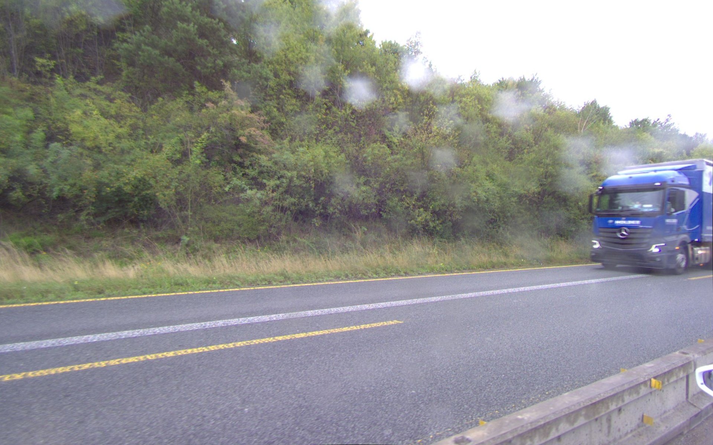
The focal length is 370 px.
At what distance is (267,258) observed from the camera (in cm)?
1129

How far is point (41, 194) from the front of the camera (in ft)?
32.2

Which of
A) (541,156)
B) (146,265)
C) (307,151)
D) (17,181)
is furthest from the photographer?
(541,156)

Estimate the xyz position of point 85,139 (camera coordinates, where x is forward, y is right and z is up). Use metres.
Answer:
(9.38, -7.01, 2.11)

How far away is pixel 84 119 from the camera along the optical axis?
11.3 meters

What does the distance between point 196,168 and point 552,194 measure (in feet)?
67.5

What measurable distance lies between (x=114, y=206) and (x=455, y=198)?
12268mm

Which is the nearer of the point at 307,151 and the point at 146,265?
the point at 146,265

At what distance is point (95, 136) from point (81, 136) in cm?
30

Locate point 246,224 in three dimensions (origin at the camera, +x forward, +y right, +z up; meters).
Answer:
(12.23, -3.78, 0.01)

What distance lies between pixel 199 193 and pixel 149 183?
215 centimetres

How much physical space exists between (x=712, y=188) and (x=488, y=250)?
8.69 metres

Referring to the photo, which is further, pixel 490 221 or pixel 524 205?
pixel 524 205

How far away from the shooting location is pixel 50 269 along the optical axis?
7818mm

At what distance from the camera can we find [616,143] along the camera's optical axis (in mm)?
30305

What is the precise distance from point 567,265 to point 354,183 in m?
8.65

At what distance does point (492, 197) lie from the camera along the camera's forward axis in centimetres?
1629

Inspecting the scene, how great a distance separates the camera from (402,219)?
1574 cm

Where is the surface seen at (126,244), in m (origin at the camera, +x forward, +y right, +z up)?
(10.30, -6.56, -0.52)

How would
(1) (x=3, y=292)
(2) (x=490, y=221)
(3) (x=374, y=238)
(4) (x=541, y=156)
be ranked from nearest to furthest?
(1) (x=3, y=292) < (3) (x=374, y=238) < (2) (x=490, y=221) < (4) (x=541, y=156)

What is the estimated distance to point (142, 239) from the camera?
1070 centimetres

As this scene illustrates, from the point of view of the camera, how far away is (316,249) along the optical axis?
43.0 ft

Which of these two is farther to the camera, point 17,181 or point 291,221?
point 291,221
